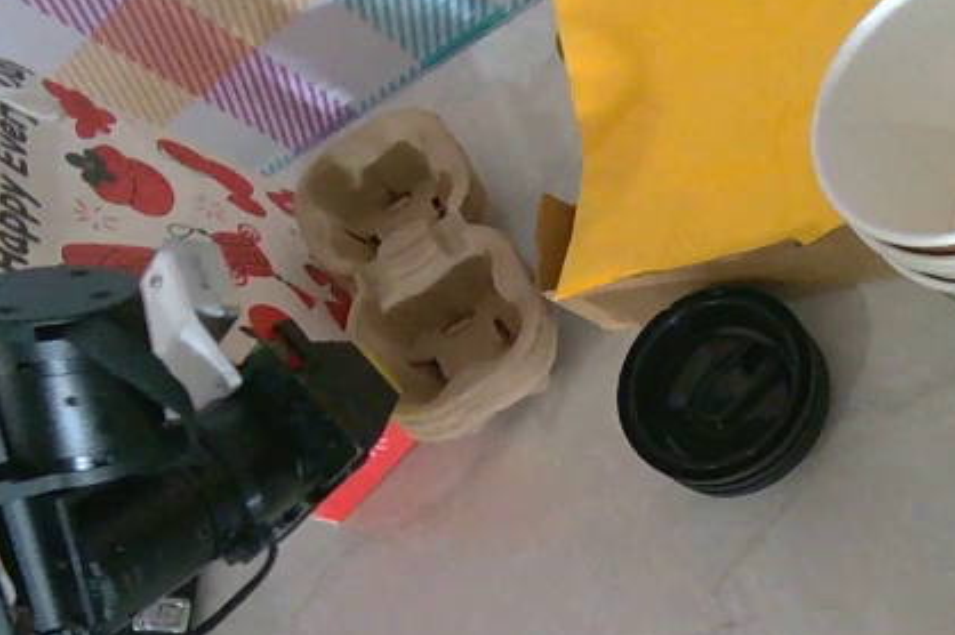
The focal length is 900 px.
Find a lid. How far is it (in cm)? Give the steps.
Pixel: (723, 380)
Edges: (640, 456), (804, 333)
Size in pixels = √((804 − 640)² + (456 − 333)²) = 205 px
True size ≈ 8.9 cm
Distance = focal length × true size ÷ size in pixels = 900 × 8.9 ÷ 205 = 39.1 cm
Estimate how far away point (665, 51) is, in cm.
45.5
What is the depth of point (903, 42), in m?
0.268
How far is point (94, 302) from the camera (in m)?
0.285
